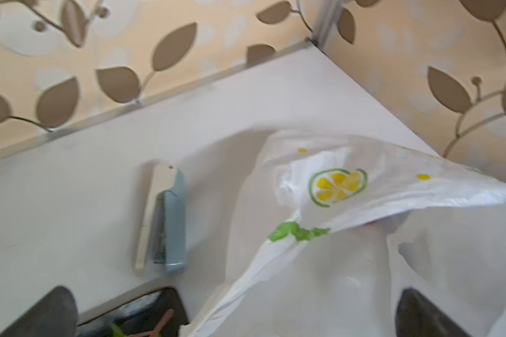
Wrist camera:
### The dark plate at x=136, y=316 sideways from the fingers: how far?
118 millimeters left

### Find the left/right offset of the thin translucent white plastic bag at x=361, y=217 relative to the tips of the gripper.
118 millimeters right

### As the gripper's camera sees it, which way, up or down, to aim at the dark plate at x=136, y=316?
down

